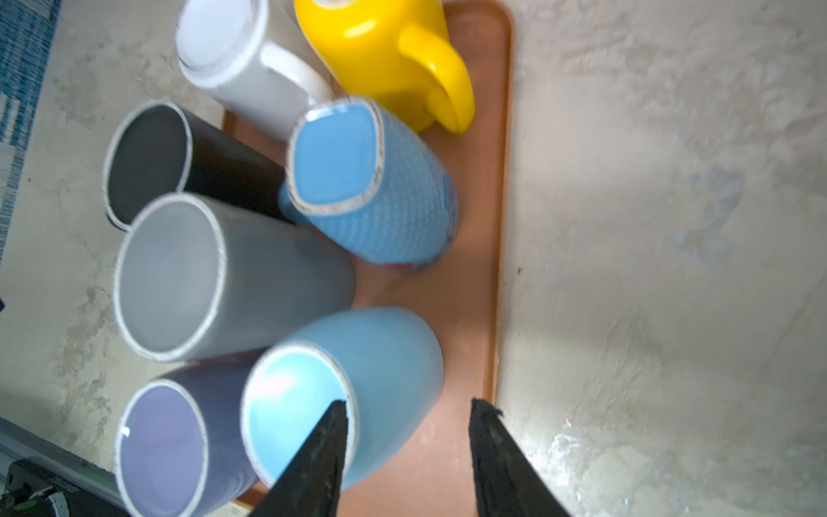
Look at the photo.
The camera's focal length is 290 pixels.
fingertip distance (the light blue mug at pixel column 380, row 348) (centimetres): 4.7
